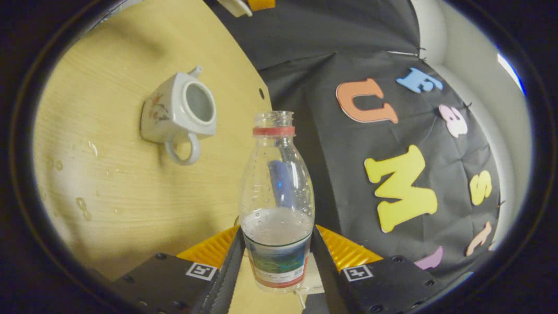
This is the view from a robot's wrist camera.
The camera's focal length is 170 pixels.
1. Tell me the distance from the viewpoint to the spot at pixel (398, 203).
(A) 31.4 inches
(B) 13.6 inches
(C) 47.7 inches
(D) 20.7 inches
(D)
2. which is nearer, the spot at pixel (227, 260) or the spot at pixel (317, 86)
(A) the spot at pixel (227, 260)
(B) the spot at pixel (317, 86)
(A)
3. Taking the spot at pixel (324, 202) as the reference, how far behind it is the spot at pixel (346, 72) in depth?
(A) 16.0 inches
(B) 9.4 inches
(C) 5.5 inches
(B)
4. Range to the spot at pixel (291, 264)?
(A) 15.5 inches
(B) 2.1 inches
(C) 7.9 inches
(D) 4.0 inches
(D)
